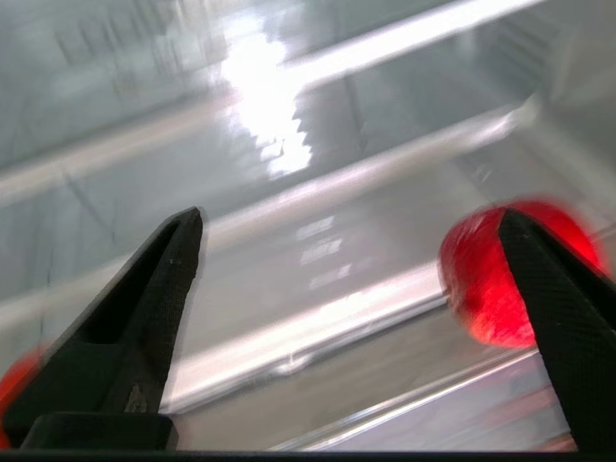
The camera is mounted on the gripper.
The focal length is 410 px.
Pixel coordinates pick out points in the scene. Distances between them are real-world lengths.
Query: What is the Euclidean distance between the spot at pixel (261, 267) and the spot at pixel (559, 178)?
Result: 0.237 m
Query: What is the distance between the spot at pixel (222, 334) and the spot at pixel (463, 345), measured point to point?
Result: 0.181 m
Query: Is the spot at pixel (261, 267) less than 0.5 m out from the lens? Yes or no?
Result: Yes
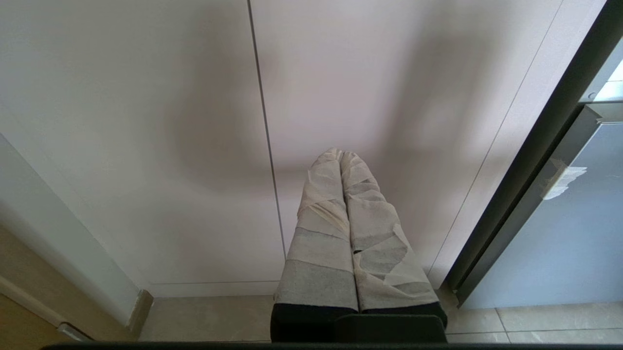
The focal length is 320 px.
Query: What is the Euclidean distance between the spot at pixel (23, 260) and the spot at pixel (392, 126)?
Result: 0.735 m
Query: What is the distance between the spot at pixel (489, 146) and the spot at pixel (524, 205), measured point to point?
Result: 0.180 m
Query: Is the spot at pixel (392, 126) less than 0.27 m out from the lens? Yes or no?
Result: No
